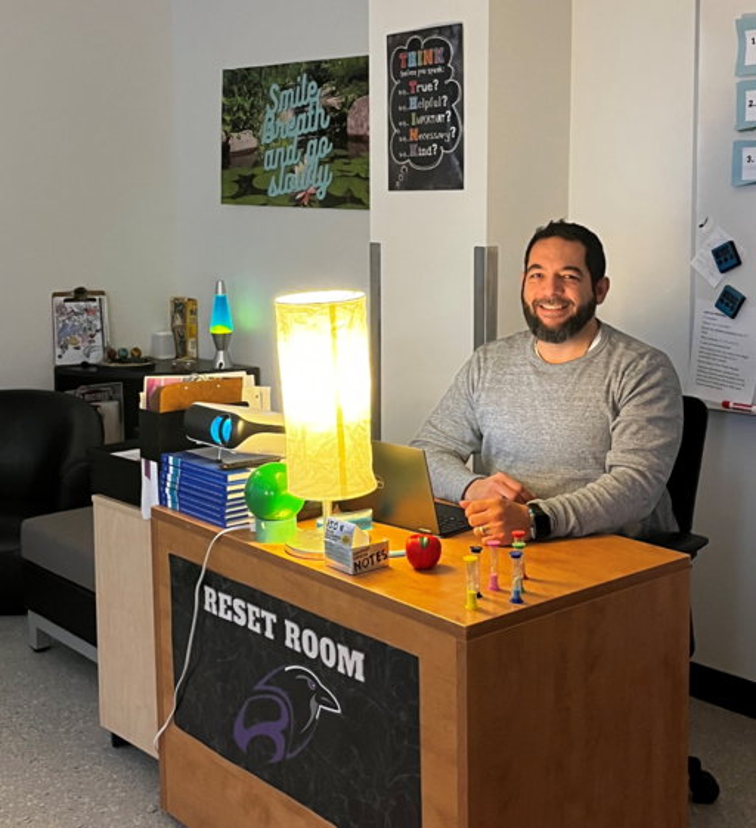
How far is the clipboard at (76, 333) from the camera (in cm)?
532.0
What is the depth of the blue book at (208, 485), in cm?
256.6
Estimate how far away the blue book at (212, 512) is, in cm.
252.7
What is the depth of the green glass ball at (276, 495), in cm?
237.1
